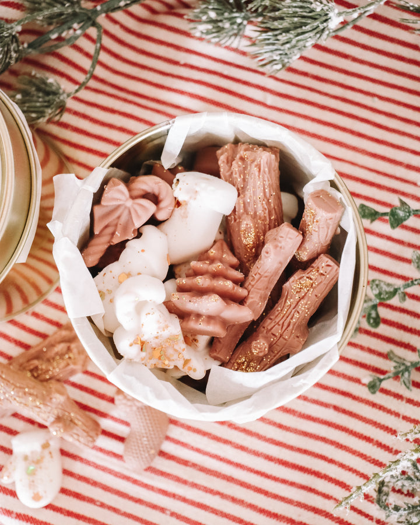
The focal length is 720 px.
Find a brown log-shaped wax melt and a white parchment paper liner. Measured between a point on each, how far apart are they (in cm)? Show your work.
Brown log-shaped wax melt: at (260, 284), depth ≈ 22.2 cm
White parchment paper liner: at (221, 381), depth ≈ 22.4 cm
Gap in the image plane ≈ 3.2 cm
Depth gap = 22.4 - 22.2 = 0.2 cm
Distance = sqrt(gap in the image plane^2 + depth gap^2) = sqrt(3.2^2 + 0.2^2) = 3.2 cm
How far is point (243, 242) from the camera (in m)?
0.230
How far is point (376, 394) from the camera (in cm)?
26.8
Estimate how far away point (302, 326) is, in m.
0.228
